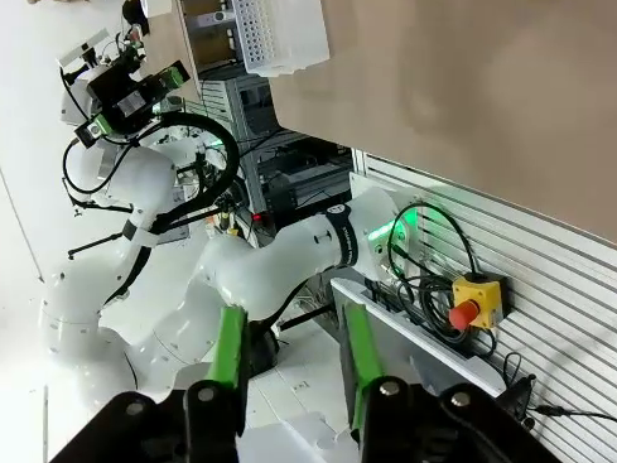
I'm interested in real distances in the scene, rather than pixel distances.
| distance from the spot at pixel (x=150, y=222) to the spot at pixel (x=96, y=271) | 12.5cm |
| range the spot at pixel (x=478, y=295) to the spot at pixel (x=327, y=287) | 255.6cm |
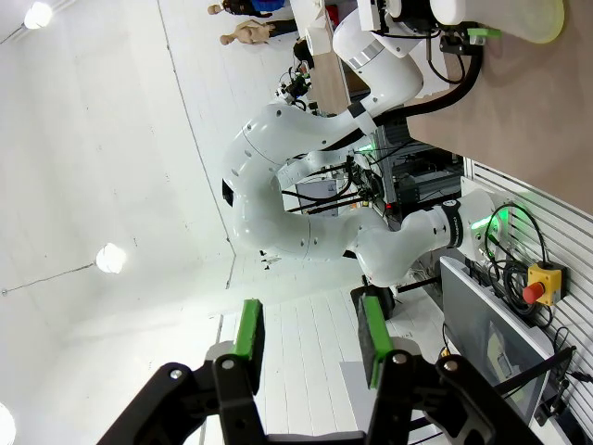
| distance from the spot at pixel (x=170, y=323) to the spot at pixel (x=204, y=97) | 319.5cm |
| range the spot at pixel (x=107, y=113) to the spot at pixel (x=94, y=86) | 52.7cm |
